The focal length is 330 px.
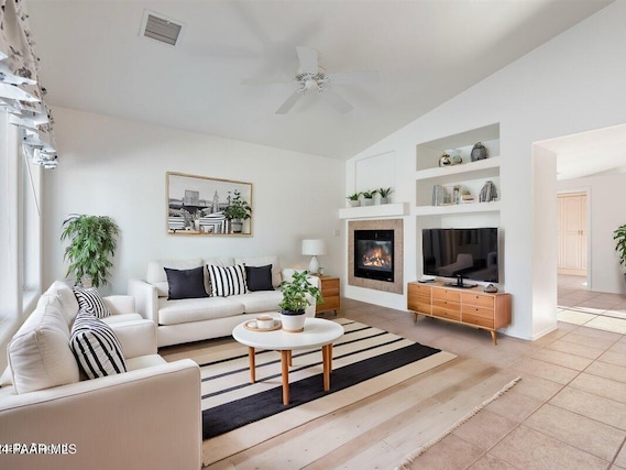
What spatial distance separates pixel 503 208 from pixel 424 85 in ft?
5.88

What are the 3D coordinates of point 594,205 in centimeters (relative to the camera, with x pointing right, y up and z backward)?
(580, 61, -662)

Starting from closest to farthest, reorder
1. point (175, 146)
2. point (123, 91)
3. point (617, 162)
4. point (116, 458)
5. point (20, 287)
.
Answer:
point (116, 458) < point (20, 287) < point (123, 91) < point (175, 146) < point (617, 162)

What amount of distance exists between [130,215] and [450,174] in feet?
13.8

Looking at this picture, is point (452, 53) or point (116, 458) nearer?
point (116, 458)

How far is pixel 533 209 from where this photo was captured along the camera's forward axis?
144 inches

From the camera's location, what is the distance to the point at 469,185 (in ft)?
15.5

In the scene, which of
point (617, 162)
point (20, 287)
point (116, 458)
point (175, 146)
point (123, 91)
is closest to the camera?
point (116, 458)

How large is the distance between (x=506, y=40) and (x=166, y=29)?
3.34 metres

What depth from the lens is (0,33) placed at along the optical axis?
115 cm

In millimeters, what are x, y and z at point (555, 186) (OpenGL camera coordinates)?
(3102, 621, -4128)

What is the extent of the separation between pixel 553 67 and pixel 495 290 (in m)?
2.52

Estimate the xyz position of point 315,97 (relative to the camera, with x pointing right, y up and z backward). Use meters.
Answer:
(0.03, 1.67, -3.97)

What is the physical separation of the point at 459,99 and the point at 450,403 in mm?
3730

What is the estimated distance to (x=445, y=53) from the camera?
11.4 feet

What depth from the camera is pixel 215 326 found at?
357 centimetres

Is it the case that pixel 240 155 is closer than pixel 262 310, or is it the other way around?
pixel 262 310

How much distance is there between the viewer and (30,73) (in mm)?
1420

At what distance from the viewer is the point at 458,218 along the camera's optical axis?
4822 mm

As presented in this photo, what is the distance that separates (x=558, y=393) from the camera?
8.16 feet

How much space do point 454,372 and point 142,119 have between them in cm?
440

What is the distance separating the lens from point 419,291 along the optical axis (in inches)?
175
